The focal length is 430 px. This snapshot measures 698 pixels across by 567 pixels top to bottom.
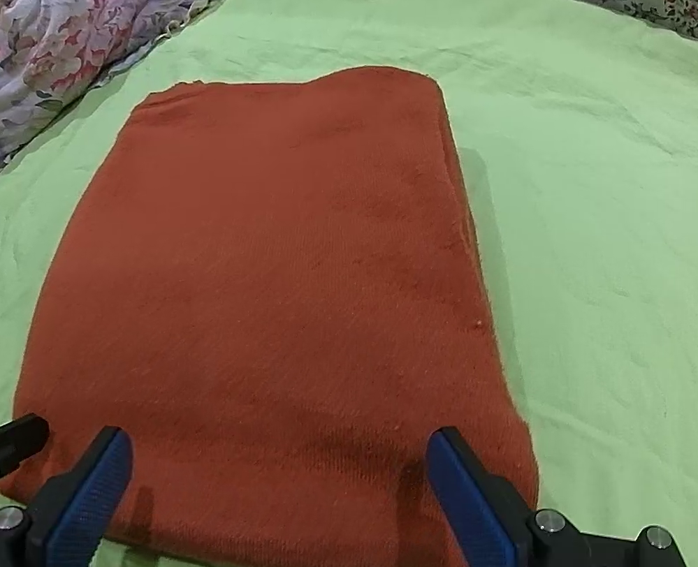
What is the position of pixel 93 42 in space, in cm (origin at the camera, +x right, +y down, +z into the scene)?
(-27.3, -28.2, 36.3)

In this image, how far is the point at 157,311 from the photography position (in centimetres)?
16.3

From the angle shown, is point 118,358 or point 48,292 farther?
point 48,292

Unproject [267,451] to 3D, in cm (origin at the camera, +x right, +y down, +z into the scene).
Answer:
(-2.7, 5.7, 13.5)

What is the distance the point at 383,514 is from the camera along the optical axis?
123mm

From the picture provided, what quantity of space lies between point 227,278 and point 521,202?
16.5 cm

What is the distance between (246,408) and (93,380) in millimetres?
70

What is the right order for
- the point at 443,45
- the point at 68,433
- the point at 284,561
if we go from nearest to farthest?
1. the point at 284,561
2. the point at 68,433
3. the point at 443,45

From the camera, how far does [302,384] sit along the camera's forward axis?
5.64 inches

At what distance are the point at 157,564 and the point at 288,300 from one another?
12.5 cm

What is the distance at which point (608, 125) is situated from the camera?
0.250 m

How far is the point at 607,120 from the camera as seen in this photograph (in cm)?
25.2

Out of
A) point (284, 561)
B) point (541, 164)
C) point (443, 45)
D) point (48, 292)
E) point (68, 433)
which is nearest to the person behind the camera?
point (284, 561)

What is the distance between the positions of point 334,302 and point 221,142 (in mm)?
132

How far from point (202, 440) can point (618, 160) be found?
28.7cm

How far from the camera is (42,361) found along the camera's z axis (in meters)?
0.159

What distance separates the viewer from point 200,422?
14.0cm

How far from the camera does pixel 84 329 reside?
16.3 cm

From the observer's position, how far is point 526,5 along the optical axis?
306 millimetres

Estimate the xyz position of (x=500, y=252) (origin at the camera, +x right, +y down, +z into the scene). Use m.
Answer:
(0.079, -0.017, 0.211)

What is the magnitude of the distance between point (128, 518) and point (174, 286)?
3.84 inches

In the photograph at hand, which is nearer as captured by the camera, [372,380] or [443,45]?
[372,380]

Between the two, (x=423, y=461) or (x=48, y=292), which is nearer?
(x=423, y=461)
